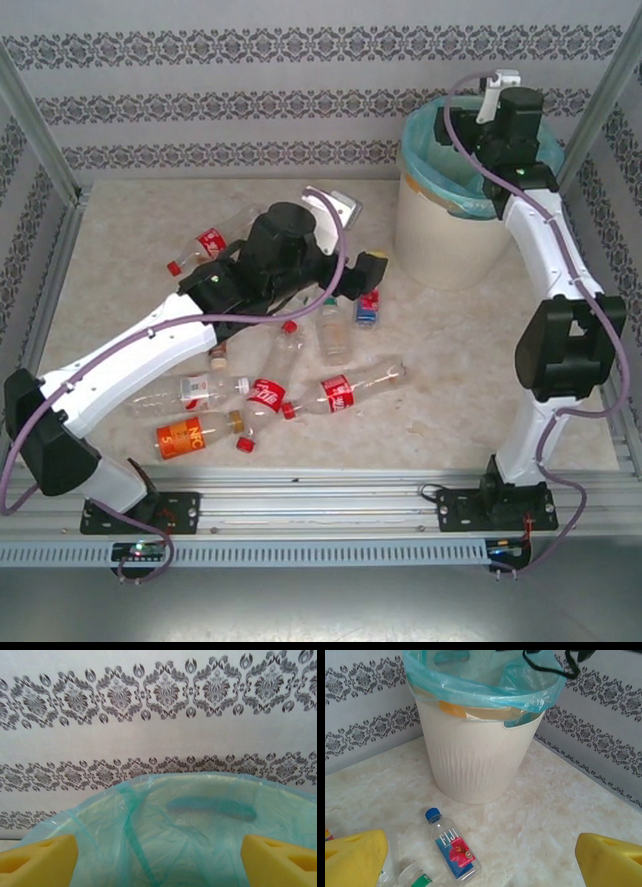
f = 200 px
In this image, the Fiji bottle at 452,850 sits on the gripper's left.
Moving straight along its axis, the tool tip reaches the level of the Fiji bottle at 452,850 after 18 cm.
